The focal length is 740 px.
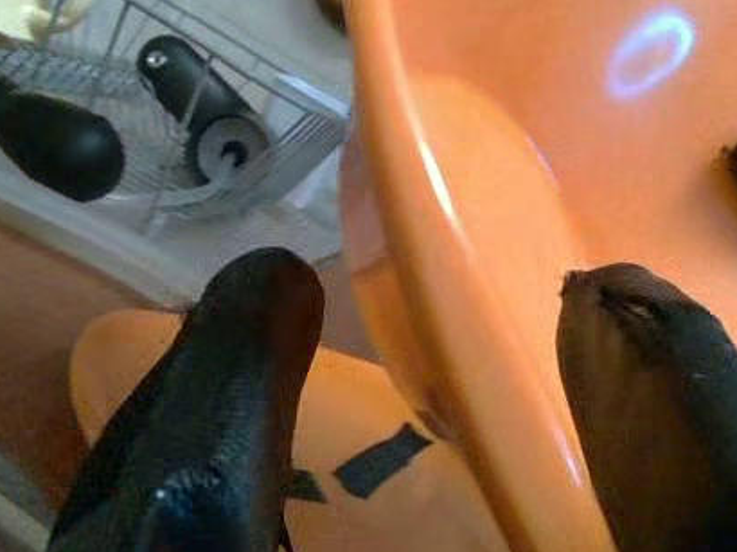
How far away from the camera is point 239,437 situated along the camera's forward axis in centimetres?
6.5

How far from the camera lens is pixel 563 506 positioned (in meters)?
0.069

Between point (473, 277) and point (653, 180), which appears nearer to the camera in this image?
point (473, 277)

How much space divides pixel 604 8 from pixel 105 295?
0.843ft

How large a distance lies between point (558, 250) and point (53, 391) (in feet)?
0.592

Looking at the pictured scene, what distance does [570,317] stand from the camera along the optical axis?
0.328 ft

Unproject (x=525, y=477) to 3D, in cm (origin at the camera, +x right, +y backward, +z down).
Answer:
(1.5, -6.8, 1.9)

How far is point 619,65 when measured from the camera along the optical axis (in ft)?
0.662

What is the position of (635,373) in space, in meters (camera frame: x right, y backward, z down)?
(0.028, -0.078, 0.010)

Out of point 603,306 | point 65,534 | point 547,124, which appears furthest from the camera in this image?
point 547,124

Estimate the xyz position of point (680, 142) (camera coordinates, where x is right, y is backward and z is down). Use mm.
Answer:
(91, -209, -39)

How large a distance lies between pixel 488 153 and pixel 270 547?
0.139m

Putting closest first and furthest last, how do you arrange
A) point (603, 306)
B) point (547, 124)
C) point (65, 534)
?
point (65, 534)
point (603, 306)
point (547, 124)

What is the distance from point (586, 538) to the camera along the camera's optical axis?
0.227 feet

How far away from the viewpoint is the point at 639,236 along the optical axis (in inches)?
8.20

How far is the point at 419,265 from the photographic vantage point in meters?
0.069

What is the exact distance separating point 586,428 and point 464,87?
0.117m

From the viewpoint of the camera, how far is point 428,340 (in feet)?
0.228

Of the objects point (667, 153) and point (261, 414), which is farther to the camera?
point (667, 153)

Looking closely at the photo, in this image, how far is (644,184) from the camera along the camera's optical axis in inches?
8.22

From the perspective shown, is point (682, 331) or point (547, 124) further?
point (547, 124)

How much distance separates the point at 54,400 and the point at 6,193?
13.1 cm
